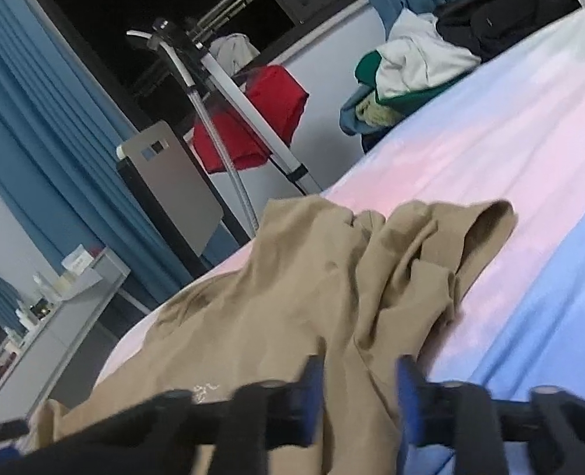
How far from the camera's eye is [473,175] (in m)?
0.345

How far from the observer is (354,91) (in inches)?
61.91

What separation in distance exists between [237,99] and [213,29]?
4.010 ft

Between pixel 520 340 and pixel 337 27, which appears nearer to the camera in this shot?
pixel 520 340

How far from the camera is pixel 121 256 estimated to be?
1.861 m

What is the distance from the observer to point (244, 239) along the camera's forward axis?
1391 millimetres

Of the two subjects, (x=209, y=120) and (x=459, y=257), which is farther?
(x=209, y=120)

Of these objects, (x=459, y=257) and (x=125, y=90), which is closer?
(x=459, y=257)

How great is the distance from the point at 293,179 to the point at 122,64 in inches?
51.69

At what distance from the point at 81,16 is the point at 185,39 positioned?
47.40 inches

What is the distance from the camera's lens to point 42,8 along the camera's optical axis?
153.9 centimetres

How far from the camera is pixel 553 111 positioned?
1.094 feet

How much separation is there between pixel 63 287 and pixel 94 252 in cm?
25.6

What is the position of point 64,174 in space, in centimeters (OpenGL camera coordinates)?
(-103.7, 29.1, -174.4)

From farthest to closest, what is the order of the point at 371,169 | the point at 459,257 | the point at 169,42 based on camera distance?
the point at 169,42
the point at 371,169
the point at 459,257

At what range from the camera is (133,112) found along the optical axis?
1852 mm

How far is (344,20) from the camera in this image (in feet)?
4.842

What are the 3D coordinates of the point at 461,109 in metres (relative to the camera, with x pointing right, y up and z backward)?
(0.189, 0.150, -0.453)

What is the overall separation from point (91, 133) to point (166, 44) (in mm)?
787

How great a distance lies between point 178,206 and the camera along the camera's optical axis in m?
1.106

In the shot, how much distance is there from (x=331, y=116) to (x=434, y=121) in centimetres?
118.5

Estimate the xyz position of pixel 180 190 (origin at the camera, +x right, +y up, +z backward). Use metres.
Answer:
(-0.306, 0.127, -1.144)

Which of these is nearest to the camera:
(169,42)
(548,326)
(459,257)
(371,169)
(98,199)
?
(548,326)
